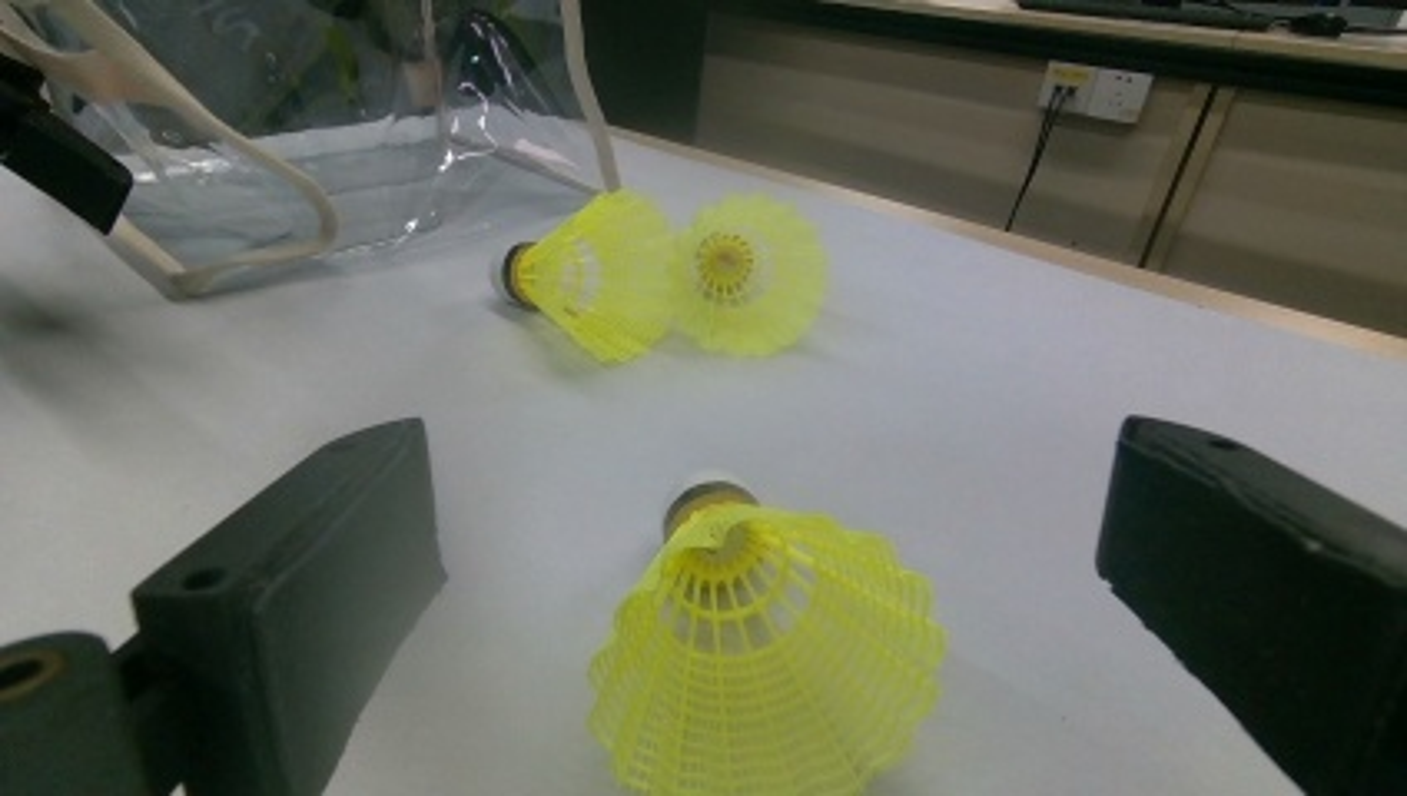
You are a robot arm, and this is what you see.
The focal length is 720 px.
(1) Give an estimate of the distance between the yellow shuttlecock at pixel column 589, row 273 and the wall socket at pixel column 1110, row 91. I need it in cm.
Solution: 126.9
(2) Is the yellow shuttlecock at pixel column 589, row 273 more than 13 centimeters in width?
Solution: no
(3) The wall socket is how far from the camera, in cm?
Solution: 121.3
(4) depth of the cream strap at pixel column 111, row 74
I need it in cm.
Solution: 23.9
